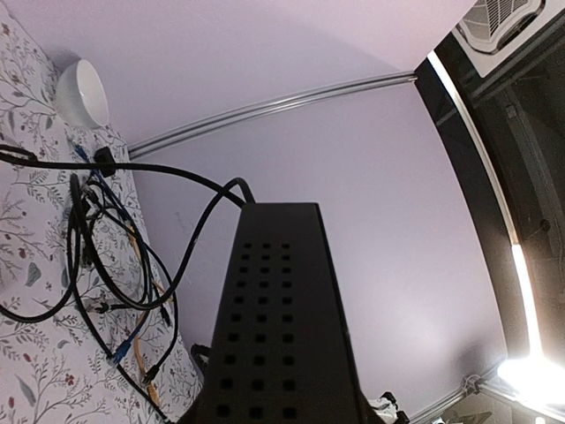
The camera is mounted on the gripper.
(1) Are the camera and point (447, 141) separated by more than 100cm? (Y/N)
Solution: Y.
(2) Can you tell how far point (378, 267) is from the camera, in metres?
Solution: 0.794m.
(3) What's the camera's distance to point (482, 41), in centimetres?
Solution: 151.4cm.
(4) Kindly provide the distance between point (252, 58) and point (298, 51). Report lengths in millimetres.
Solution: 112mm.
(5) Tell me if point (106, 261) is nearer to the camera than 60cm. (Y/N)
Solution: Y.
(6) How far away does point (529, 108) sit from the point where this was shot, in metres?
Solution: 1.672m.
